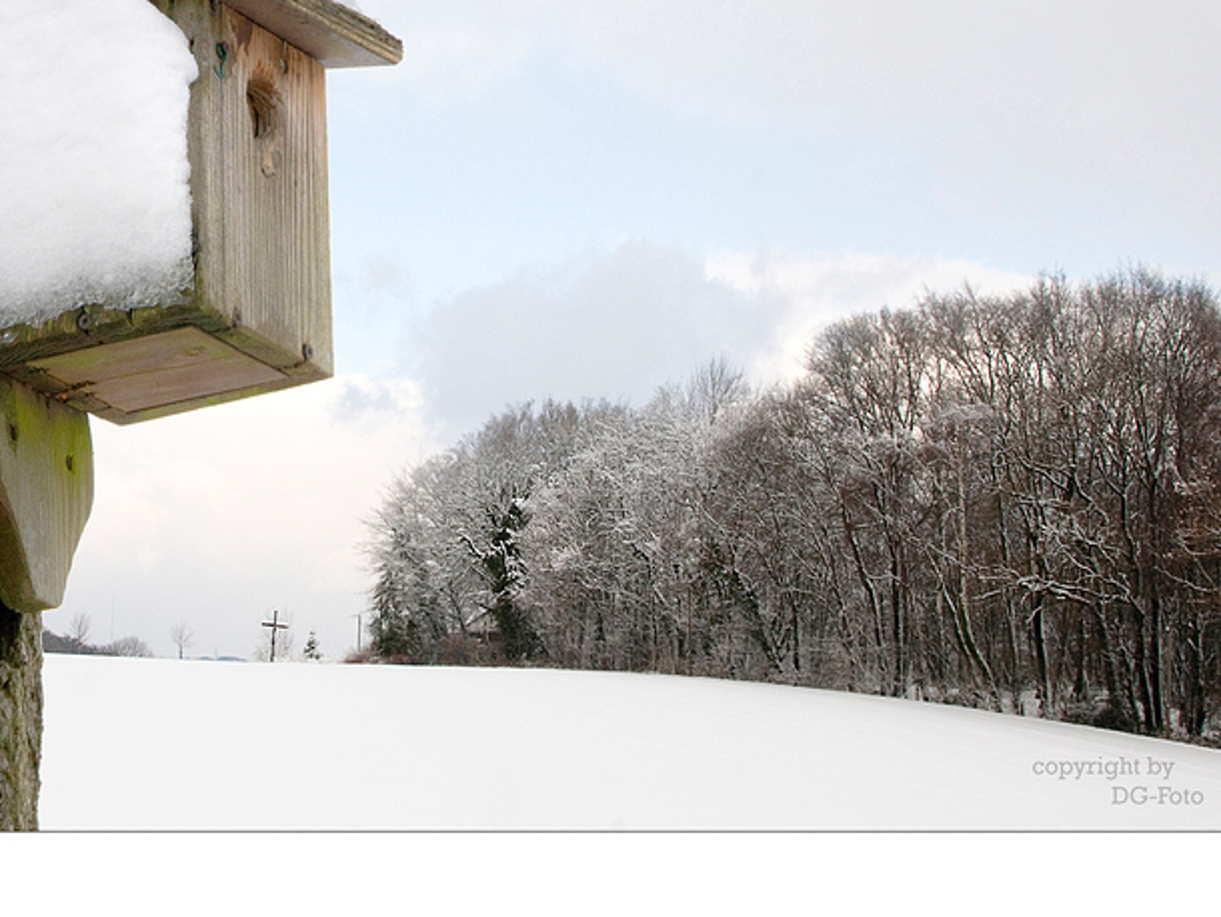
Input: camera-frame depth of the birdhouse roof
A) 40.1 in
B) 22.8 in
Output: A)
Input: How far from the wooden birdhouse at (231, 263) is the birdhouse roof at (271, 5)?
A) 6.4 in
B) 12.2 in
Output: A)
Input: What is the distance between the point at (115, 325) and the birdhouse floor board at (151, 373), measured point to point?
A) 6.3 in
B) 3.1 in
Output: B)
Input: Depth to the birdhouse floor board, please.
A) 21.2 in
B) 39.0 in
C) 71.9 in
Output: B)
